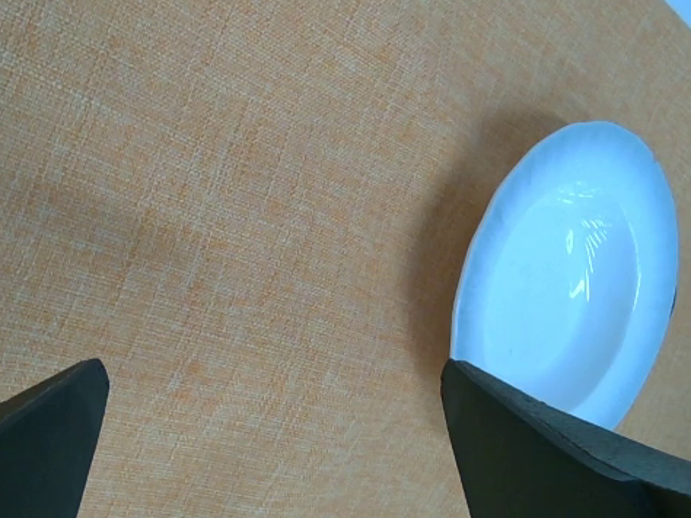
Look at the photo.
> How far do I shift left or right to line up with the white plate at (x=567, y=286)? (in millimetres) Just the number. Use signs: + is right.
187
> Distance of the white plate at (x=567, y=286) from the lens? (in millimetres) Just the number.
364
